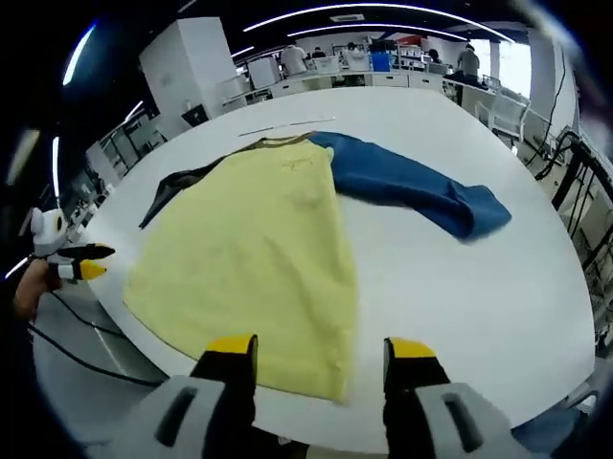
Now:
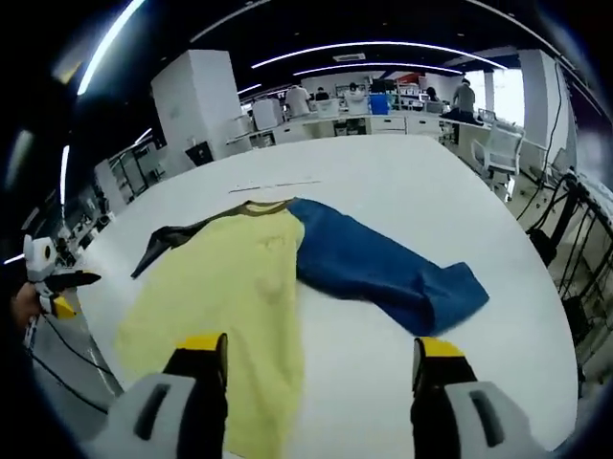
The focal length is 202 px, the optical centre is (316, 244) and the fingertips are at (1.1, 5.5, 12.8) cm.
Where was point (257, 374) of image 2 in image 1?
[304, 283]
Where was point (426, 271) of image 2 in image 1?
[455, 187]
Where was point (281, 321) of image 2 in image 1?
[323, 225]
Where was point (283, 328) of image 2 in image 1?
[328, 230]
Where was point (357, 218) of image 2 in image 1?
[380, 145]
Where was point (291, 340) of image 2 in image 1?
[340, 240]
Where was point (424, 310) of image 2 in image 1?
[463, 216]
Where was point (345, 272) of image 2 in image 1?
[382, 181]
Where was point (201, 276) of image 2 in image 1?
[223, 204]
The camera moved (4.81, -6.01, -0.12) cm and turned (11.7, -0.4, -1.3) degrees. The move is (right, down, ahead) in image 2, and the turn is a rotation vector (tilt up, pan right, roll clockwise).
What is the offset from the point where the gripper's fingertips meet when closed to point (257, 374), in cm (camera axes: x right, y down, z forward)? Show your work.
Match in image 1: (304, 283)
Lens distortion: too large to triangulate
Depth ≈ 16.3 cm
Right of the camera ≈ -5.9 cm
Down from the camera ≈ 12.9 cm
From the fingertips = (right, down, depth) - fingertips = (-5.9, 12.9, 16.3) - (1.1, 5.5, 12.8) = (-7.0, 7.4, 3.5) cm
Between the fingers? no
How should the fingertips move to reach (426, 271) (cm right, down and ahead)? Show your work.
Match in image 1: (455, 187)
Lens distortion: too large to triangulate
Depth ≈ 21.9 cm
Right of the camera ≈ 13.4 cm
Down from the camera ≈ 3.3 cm
From the fingertips = (right, down, depth) - fingertips = (13.4, 3.3, 21.9) - (1.1, 5.5, 12.8) = (12.3, -2.2, 9.1) cm
Between the fingers? no
